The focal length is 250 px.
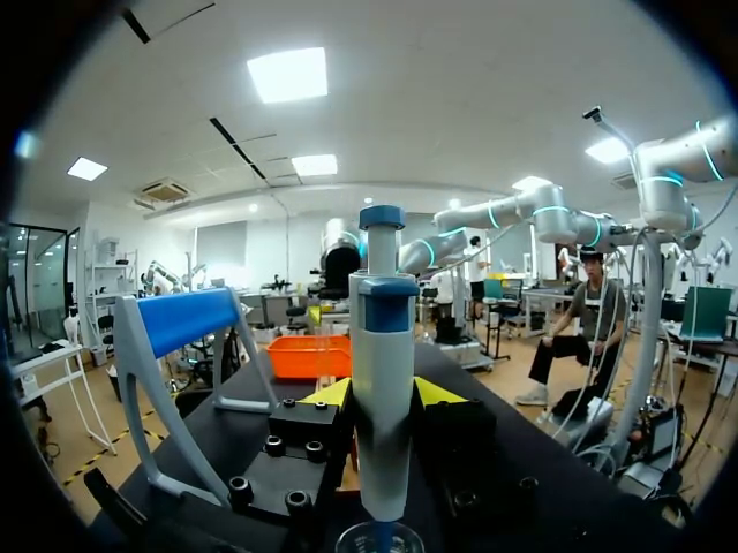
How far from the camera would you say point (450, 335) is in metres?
2.456

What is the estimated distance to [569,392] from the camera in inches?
31.75

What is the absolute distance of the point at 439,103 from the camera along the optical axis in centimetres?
177.2

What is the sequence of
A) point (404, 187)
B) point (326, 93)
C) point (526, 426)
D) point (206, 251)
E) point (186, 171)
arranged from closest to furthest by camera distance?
1. point (526, 426)
2. point (326, 93)
3. point (186, 171)
4. point (404, 187)
5. point (206, 251)

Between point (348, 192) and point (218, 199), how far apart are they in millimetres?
2438

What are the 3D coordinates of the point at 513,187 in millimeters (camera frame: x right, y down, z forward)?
(2523, -1929, 3871)

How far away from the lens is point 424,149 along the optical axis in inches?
109.35

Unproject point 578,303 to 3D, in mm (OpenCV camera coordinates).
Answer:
(1481, 112, 1396)

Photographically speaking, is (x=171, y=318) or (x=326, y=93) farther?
(x=326, y=93)

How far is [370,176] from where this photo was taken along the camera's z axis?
373.1cm

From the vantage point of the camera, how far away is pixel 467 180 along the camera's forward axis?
378.6cm

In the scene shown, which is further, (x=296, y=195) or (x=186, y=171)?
(x=296, y=195)

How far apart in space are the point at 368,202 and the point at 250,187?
235.1cm

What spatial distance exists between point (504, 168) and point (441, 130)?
1497 millimetres

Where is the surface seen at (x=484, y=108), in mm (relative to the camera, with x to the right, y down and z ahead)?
(1019, -1763, 1755)

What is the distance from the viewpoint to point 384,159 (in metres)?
3.096

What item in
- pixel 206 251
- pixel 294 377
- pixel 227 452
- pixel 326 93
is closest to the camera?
pixel 227 452

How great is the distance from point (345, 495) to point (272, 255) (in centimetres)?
569.0

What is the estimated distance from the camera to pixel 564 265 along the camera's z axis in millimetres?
3111

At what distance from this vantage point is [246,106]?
1502mm

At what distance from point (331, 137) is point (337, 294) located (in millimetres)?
2663

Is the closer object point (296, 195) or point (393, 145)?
point (393, 145)

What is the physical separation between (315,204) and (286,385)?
15.353 feet
